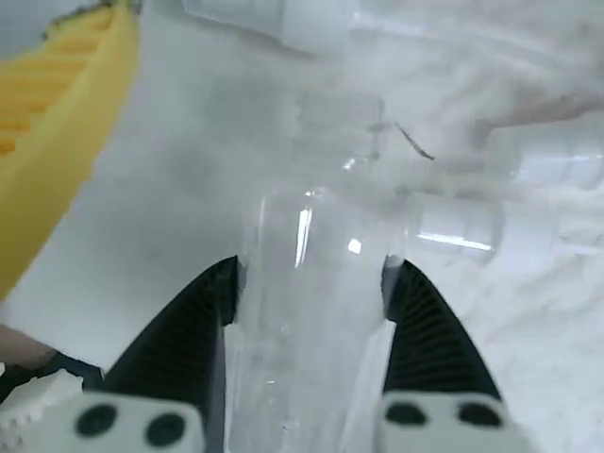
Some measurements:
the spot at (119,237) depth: 15.3 cm
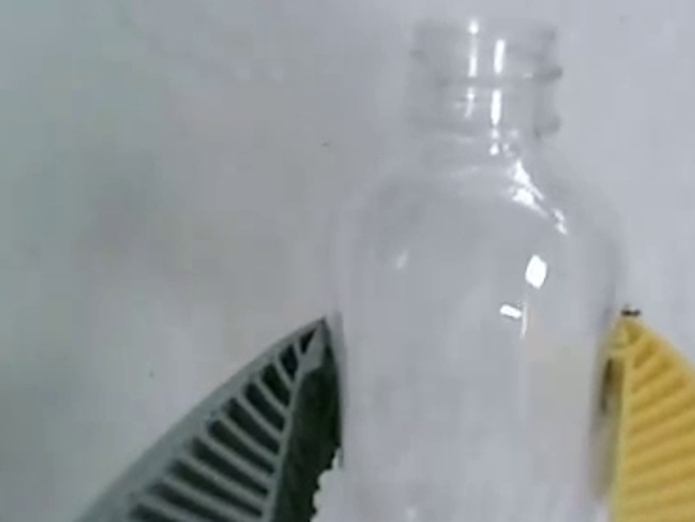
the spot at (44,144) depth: 20.4 cm
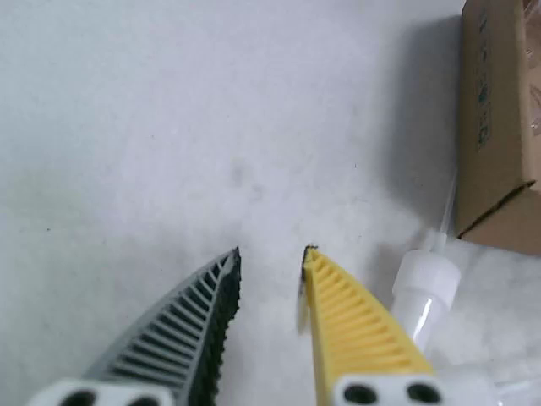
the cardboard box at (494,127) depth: 17.0 cm
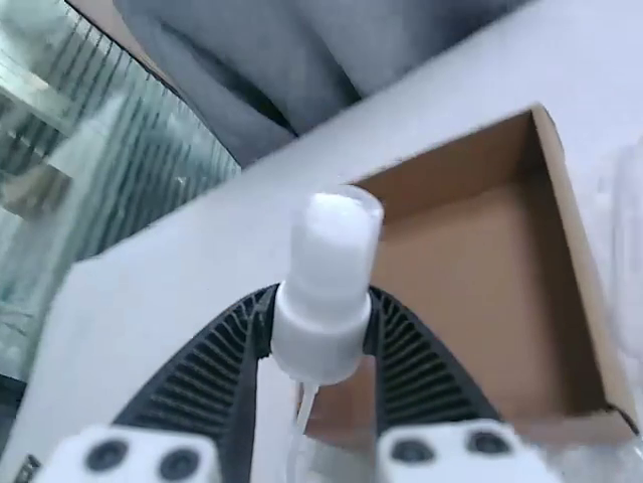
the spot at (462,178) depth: 29.5 cm
